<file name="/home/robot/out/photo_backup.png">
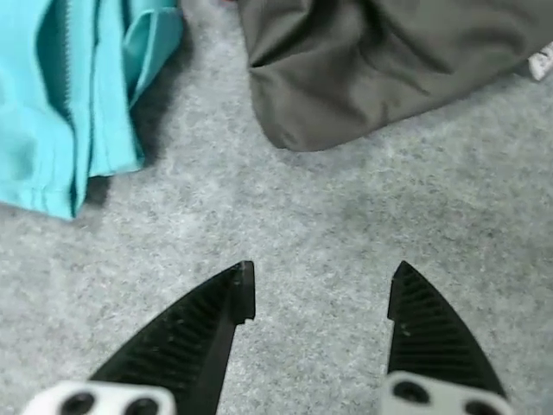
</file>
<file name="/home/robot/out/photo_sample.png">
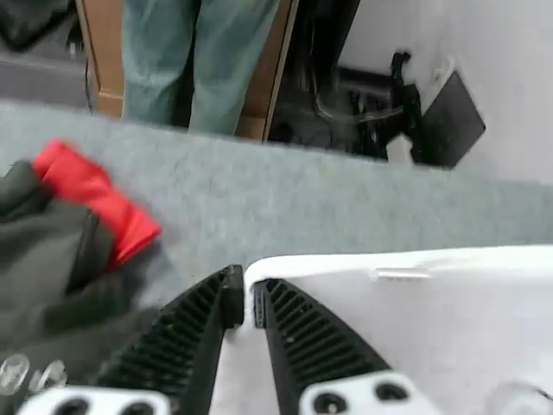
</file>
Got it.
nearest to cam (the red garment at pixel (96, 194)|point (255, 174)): The red garment at pixel (96, 194).
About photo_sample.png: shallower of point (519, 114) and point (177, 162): Point (177, 162).
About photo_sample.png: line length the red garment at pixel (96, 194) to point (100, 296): 9.9 cm.
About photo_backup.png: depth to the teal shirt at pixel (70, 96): 17.6 cm.
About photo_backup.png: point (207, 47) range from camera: 18.2 cm.
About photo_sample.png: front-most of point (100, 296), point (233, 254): Point (100, 296).
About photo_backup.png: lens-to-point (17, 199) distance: 18.5 cm.
